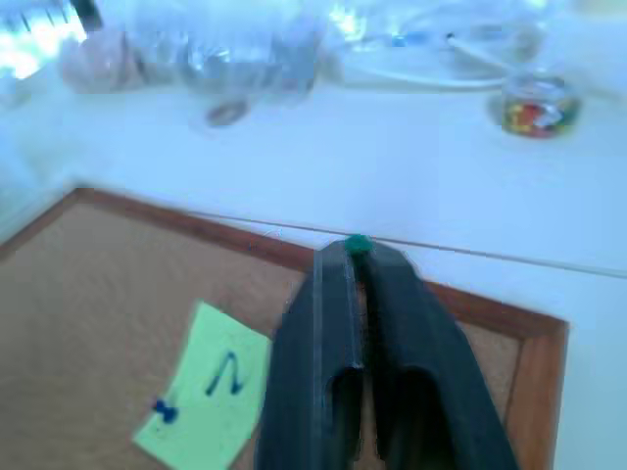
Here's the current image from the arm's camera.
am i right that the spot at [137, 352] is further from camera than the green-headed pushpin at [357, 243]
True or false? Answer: true
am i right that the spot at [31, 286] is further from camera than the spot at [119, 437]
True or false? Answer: true
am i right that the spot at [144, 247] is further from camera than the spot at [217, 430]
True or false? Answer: true
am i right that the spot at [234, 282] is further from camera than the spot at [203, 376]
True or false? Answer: true
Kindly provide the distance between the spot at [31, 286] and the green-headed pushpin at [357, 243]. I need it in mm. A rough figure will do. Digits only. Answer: 257
